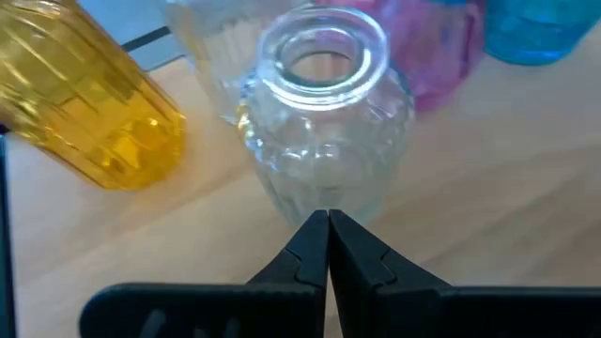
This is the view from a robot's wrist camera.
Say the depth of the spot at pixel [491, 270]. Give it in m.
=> 0.145
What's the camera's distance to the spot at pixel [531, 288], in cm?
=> 3.6
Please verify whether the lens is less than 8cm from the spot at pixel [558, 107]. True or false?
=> false
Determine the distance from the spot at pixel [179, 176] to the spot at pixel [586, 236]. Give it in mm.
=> 216
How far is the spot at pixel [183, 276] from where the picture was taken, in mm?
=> 156
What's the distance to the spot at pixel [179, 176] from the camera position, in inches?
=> 7.1
